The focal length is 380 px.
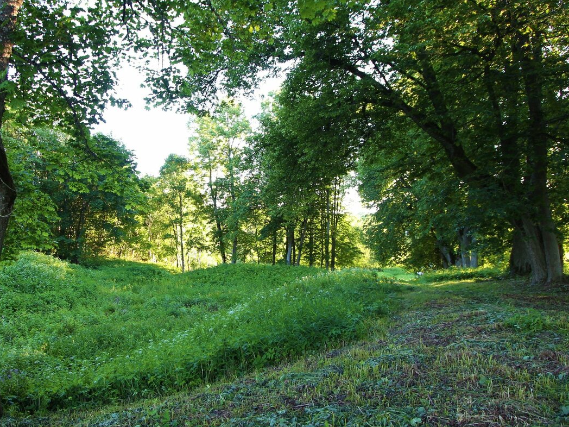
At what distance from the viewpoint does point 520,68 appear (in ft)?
30.0

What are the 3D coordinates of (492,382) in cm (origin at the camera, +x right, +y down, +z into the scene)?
(209, 172, 400)

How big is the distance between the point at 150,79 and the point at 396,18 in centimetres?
632

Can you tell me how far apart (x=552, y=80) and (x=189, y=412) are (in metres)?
10.3

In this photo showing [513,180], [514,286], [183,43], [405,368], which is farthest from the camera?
[514,286]

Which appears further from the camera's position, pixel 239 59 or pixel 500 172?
pixel 500 172

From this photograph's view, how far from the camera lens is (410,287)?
14.2 m

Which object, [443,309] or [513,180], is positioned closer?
[443,309]

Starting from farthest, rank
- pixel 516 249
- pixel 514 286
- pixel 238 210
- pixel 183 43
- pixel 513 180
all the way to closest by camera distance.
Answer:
pixel 238 210 > pixel 516 249 > pixel 514 286 > pixel 513 180 > pixel 183 43

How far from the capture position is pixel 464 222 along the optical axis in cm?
1070

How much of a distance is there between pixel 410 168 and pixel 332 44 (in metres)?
6.72

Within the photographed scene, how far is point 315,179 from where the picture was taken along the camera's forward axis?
14.3m

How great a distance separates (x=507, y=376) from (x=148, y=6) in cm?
707

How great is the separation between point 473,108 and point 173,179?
25.7m

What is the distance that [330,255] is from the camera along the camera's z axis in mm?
37048

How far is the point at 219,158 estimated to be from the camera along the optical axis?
99.7 ft

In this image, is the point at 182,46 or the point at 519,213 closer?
the point at 182,46

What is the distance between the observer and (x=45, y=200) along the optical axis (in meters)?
6.34

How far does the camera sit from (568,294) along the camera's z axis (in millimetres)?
9960

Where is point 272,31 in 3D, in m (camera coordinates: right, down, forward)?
(-0.37, -4.97, 10.40)

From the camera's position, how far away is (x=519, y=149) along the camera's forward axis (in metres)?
9.98

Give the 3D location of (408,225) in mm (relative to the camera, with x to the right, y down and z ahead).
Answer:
(7541, 750, 24055)

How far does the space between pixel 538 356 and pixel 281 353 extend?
350cm
